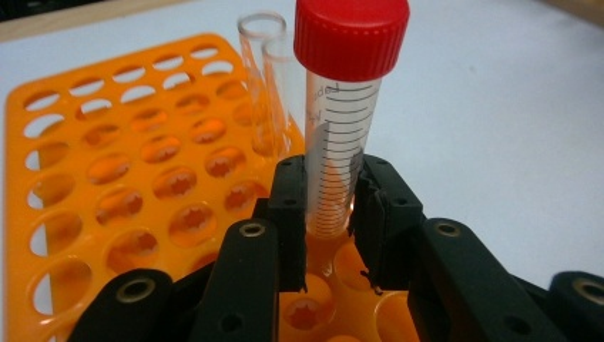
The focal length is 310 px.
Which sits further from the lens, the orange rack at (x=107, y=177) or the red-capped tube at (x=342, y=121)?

Ranking the red-capped tube at (x=342, y=121) and the orange rack at (x=107, y=177) by depth, the farther comes out as the orange rack.

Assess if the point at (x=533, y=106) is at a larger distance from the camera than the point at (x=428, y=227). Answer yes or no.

yes

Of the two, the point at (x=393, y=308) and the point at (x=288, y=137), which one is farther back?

In this photo, of the point at (x=393, y=308) and the point at (x=288, y=137), the more distant one is the point at (x=288, y=137).

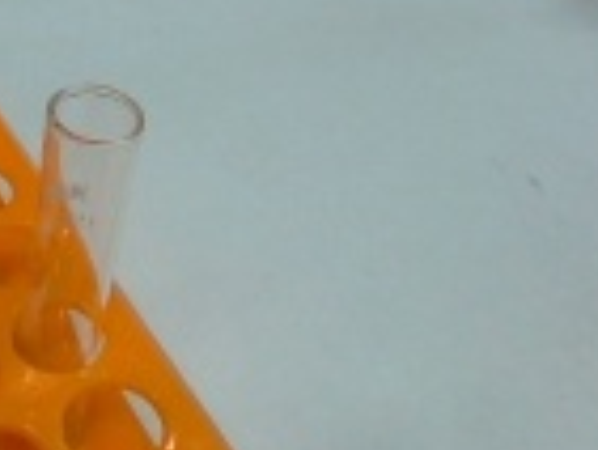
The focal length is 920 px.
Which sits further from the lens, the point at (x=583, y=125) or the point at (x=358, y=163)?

Ranking the point at (x=358, y=163) and the point at (x=583, y=125) by depth, the farther comes out as the point at (x=583, y=125).

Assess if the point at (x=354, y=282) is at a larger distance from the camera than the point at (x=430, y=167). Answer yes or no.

no

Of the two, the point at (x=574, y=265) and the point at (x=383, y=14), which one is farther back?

In this photo, of the point at (x=574, y=265) and the point at (x=383, y=14), the more distant one is the point at (x=383, y=14).

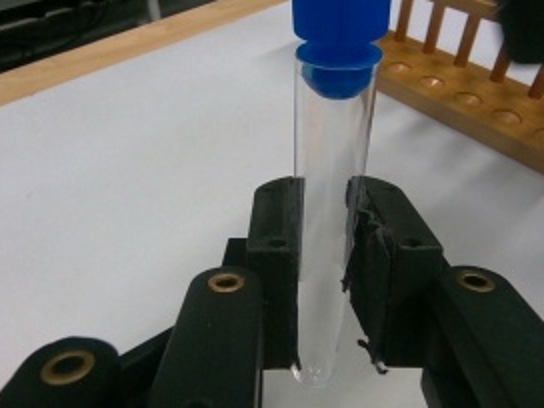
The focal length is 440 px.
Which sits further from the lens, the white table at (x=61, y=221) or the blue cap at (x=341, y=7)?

Ranking the blue cap at (x=341, y=7) and the white table at (x=61, y=221) by depth, the farther comes out as the white table.

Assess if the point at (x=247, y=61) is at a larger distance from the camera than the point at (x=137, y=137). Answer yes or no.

yes

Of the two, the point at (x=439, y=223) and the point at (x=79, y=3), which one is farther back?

In this photo, of the point at (x=439, y=223) and the point at (x=79, y=3), the more distant one is the point at (x=79, y=3).

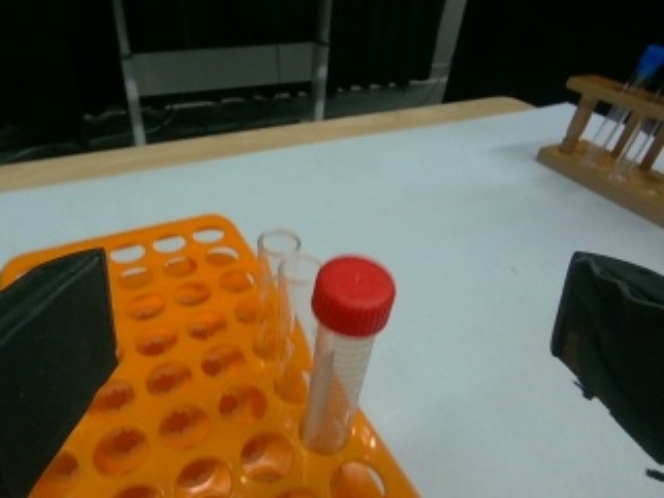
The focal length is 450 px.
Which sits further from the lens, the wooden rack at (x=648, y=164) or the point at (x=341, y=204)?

Ranking the point at (x=341, y=204) and the wooden rack at (x=648, y=164) by depth, the farther comes out as the wooden rack at (x=648, y=164).

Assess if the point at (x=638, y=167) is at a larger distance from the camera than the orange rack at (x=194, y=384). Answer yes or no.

yes

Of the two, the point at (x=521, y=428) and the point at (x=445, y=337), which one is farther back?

In this photo, of the point at (x=521, y=428) and the point at (x=445, y=337), the more distant one is the point at (x=445, y=337).

